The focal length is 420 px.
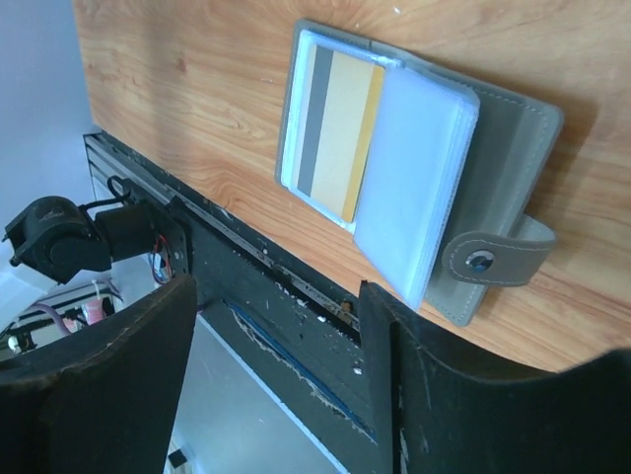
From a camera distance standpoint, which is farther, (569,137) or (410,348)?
(569,137)

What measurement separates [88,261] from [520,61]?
0.44m

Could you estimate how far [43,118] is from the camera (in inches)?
25.66

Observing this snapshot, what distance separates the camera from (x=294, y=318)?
0.33m

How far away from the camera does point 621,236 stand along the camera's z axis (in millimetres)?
152

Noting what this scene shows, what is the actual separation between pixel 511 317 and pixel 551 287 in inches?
0.95

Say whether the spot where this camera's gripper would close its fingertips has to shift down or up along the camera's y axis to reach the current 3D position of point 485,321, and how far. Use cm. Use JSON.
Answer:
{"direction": "down", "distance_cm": 2.2}

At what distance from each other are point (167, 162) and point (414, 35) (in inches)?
13.13

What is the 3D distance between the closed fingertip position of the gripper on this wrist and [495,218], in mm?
88

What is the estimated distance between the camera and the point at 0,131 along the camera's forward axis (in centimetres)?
62.0

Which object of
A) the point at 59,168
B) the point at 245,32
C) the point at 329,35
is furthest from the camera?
the point at 59,168

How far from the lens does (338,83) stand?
21.8 cm

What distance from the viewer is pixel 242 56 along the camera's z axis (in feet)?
0.97

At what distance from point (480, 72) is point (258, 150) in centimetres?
17.5

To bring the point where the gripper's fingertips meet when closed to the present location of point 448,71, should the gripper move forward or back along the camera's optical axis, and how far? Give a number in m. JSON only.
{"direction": "forward", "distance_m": 0.022}

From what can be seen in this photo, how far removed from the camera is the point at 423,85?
0.547ft

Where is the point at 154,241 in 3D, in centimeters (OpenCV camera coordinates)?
(-19.5, 0.5, 50.1)

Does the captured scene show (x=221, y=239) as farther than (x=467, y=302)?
Yes

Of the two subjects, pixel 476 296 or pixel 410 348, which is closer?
pixel 410 348

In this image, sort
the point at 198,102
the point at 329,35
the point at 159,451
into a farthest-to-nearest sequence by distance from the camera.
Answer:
the point at 198,102 > the point at 329,35 > the point at 159,451

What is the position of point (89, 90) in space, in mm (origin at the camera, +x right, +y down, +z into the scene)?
(-341, -220, 614)

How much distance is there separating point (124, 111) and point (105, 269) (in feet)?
0.66

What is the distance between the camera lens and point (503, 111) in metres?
0.15

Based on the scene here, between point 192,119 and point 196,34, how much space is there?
7.4 cm

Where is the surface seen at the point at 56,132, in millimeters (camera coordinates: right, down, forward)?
(-428, -172, 671)

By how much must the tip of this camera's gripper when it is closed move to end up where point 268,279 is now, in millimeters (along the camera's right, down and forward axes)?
(-25, 18, 200)

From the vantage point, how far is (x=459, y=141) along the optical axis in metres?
0.15
